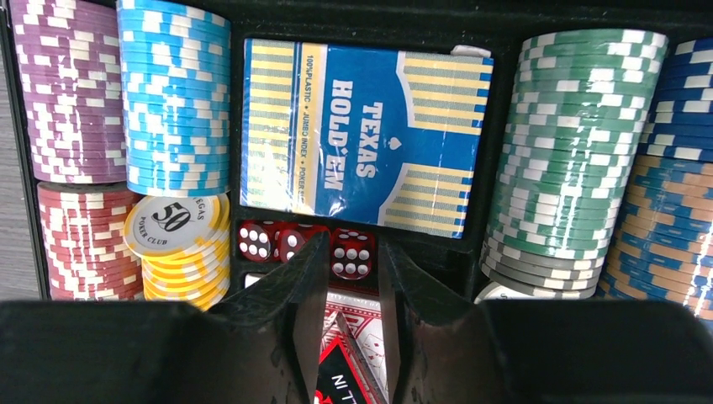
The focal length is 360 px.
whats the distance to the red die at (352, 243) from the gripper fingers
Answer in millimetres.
2 millimetres.
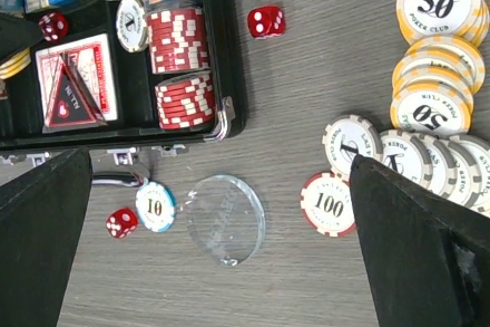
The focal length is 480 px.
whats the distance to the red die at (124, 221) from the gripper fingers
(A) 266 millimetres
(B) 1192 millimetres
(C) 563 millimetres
A
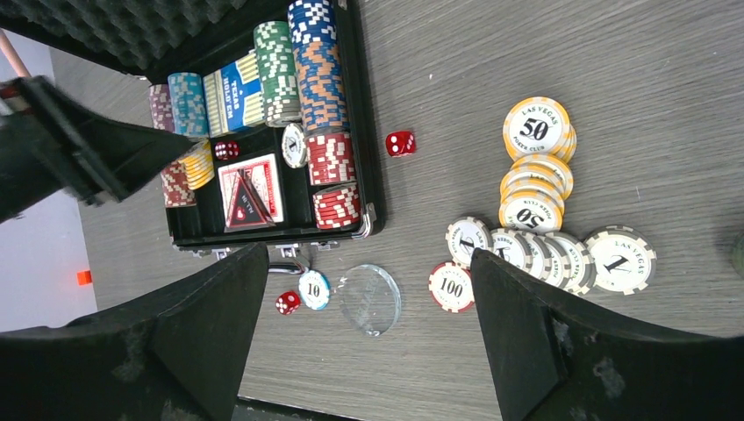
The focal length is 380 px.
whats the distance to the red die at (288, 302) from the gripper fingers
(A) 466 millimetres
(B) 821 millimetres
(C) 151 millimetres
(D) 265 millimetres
D
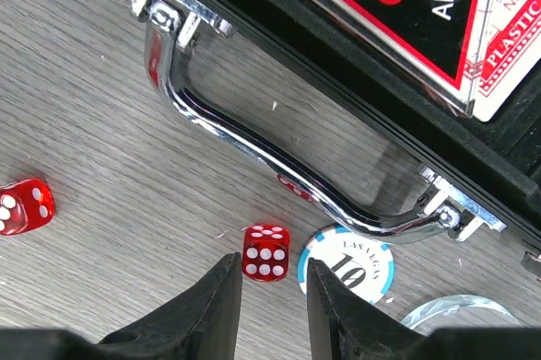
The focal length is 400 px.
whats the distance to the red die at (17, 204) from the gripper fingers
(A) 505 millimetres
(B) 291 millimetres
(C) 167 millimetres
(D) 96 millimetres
D
